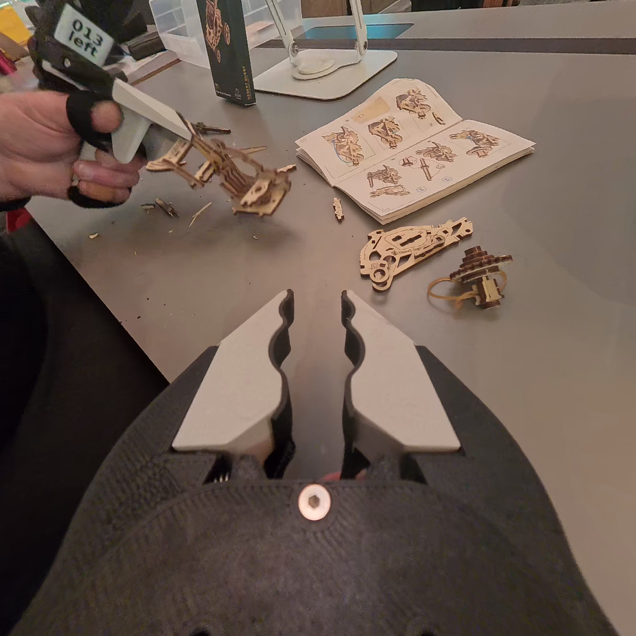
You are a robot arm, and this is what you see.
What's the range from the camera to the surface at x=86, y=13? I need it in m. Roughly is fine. That's 0.24 m.
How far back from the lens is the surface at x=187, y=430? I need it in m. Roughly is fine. It's about 0.07 m away.
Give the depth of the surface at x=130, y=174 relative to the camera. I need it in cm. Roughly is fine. It's 27 cm away.
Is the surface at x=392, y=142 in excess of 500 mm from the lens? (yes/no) no
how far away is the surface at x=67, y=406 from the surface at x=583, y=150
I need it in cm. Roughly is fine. Just about 47 cm.
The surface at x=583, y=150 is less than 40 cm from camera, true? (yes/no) yes
